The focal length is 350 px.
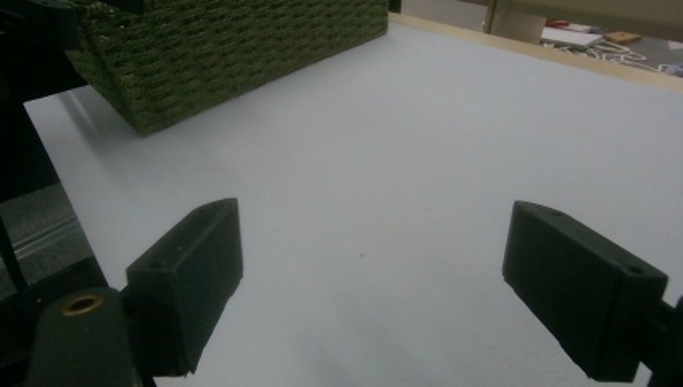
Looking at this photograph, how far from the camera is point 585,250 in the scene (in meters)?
0.07

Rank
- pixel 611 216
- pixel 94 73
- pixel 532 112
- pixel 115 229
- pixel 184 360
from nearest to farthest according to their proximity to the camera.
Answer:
pixel 184 360
pixel 611 216
pixel 115 229
pixel 532 112
pixel 94 73

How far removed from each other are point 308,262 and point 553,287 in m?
0.17

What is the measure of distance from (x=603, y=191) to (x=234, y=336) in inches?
10.63

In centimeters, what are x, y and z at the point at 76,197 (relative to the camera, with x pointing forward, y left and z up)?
(29.2, 22.2, -0.4)

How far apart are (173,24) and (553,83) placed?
390mm

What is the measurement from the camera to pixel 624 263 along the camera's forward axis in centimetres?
6.7

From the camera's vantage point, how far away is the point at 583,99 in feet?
1.14

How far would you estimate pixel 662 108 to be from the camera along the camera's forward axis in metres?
0.32

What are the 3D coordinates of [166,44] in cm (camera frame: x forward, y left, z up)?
(32.7, 16.4, 14.0)

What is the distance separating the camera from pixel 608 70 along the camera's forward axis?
42.4 cm

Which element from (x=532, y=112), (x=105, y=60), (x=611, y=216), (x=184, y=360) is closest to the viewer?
(x=184, y=360)

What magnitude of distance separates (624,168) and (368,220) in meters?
0.20

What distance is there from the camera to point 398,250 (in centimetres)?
22.9

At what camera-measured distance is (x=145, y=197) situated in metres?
0.29

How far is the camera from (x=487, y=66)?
16.26 inches

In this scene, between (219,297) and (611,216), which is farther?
(611,216)

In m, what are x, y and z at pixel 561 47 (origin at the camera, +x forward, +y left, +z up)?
(1.950, -1.236, 0.817)

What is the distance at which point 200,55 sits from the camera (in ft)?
1.16

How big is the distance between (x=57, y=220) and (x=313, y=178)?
1.15 meters

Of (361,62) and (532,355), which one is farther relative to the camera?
(361,62)

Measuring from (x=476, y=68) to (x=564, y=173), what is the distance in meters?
0.19
